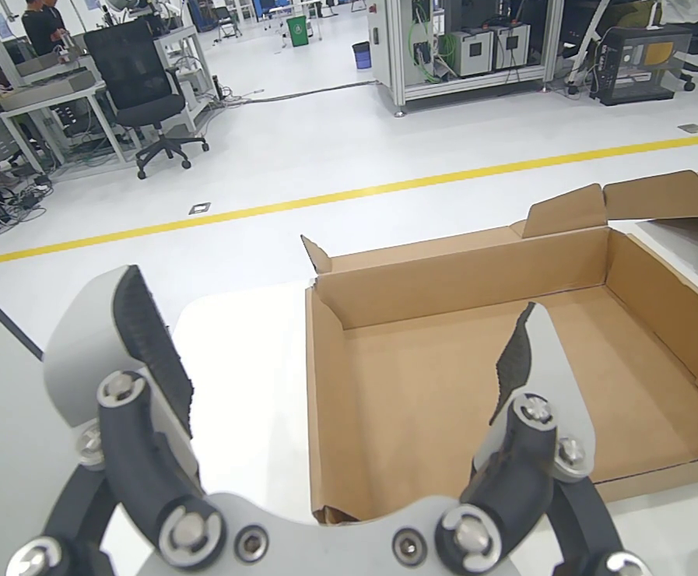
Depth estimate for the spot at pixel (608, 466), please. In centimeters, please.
27.1 centimeters.

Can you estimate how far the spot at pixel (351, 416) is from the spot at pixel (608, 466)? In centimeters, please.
19.3 centimeters.

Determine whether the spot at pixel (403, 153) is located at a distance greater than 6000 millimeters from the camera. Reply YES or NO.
NO.

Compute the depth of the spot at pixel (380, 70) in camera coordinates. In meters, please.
3.031 meters.

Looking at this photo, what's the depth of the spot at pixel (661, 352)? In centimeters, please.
33.5 centimeters.

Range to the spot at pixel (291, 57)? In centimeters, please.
479.0 centimeters.

